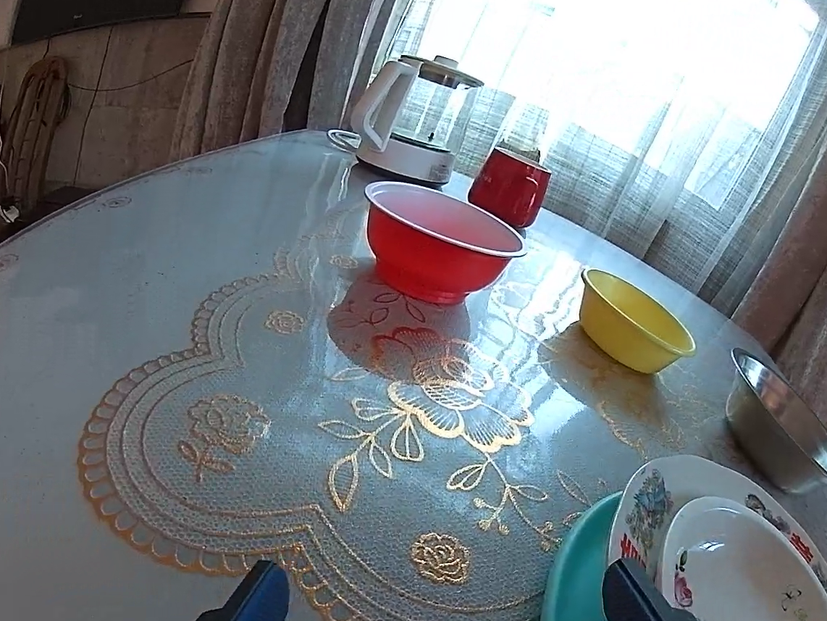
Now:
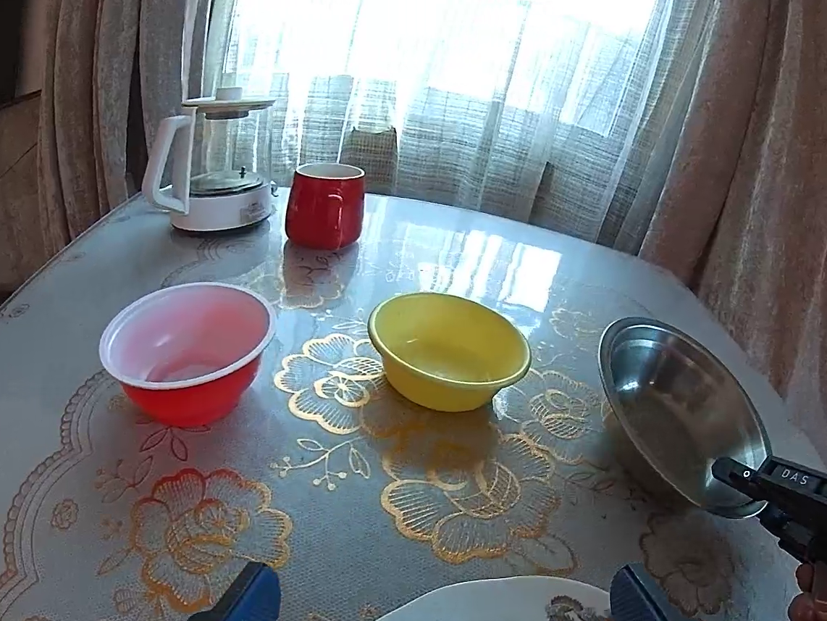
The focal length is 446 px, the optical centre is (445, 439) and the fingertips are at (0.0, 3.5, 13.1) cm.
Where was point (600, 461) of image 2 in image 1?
[730, 443]
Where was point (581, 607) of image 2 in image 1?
[764, 508]
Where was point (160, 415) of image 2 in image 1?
[410, 272]
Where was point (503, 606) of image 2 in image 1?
[722, 488]
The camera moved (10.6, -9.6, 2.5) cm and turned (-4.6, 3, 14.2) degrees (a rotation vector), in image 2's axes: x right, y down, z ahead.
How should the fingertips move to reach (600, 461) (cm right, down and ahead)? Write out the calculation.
Same point in image 1: (730, 443)
Lens distortion: too large to triangulate
Depth ≈ 30.8 cm
Right of the camera ≈ 11.2 cm
Down from the camera ≈ 1.6 cm
From the fingertips = (right, down, depth) - fingertips = (11.2, 1.6, 30.8) - (0.0, 3.5, 13.1) = (11.2, -1.9, 17.7) cm
Between the fingers? no
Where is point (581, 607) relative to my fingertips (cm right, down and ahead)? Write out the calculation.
Same point in image 1: (764, 508)
Lens distortion: too large to triangulate
Depth ≈ 18.2 cm
Right of the camera ≈ 6.1 cm
Down from the camera ≈ 7.5 cm
From the fingertips = (right, down, depth) - fingertips = (6.1, 7.5, 18.2) - (0.0, 3.5, 13.1) = (6.1, 4.0, 5.1) cm
Between the fingers? no
